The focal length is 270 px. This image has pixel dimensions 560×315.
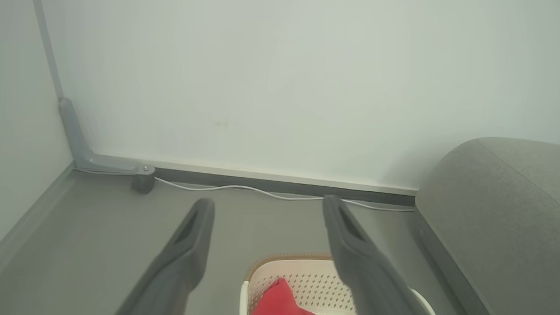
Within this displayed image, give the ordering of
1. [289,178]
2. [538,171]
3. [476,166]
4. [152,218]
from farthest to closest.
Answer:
[289,178]
[152,218]
[476,166]
[538,171]

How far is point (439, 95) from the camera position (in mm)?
708

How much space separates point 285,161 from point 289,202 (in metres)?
0.12

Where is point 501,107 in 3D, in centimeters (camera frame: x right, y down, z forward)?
(59.3, -13.4, 73.5)

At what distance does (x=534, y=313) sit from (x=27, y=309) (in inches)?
34.09

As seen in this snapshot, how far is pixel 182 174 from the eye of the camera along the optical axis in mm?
802

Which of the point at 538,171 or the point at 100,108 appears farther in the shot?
the point at 100,108

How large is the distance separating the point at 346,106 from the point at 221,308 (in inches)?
21.60

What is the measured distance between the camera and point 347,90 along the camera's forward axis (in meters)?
0.69

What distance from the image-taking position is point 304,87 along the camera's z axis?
26.65 inches

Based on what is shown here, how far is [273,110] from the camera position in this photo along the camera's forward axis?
707 millimetres

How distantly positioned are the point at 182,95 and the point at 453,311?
805mm

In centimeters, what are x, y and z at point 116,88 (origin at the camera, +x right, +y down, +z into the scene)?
(-39.1, -16.4, 64.4)

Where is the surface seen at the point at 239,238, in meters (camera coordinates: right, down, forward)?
(-0.102, 0.204, 0.675)

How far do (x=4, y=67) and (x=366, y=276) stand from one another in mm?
661

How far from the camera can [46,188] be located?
600mm

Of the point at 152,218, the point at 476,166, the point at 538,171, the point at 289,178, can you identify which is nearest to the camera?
the point at 538,171

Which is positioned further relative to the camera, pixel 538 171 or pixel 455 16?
pixel 455 16

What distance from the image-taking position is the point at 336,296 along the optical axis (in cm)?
52.7

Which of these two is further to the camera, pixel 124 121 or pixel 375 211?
pixel 375 211

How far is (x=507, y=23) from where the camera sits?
2.003 ft

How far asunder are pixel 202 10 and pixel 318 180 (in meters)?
0.55

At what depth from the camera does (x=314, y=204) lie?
834mm
